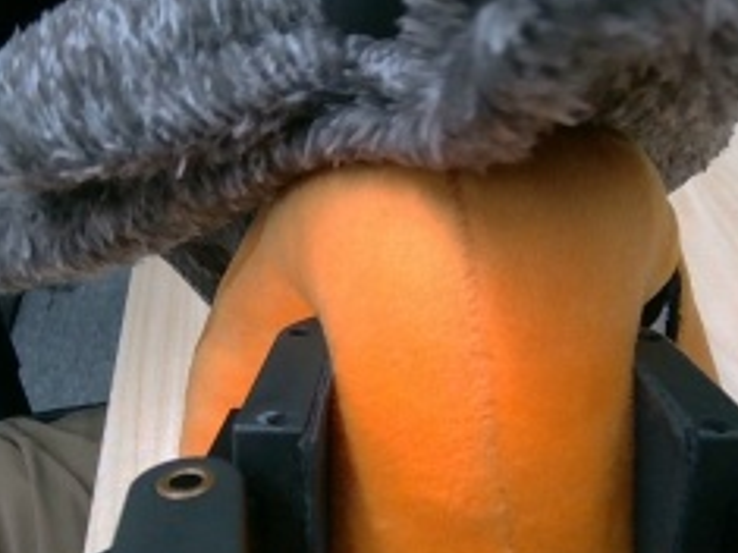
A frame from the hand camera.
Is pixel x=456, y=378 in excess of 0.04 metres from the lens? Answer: Yes.
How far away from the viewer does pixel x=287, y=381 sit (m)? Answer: ~0.080 metres.
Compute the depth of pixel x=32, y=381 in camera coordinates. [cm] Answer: ~116.2 centimetres.
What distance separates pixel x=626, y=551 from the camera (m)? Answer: ~0.080 metres.
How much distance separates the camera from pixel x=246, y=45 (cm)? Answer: ~9.8 centimetres.
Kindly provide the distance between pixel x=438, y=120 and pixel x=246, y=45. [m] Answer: ~0.031 metres.
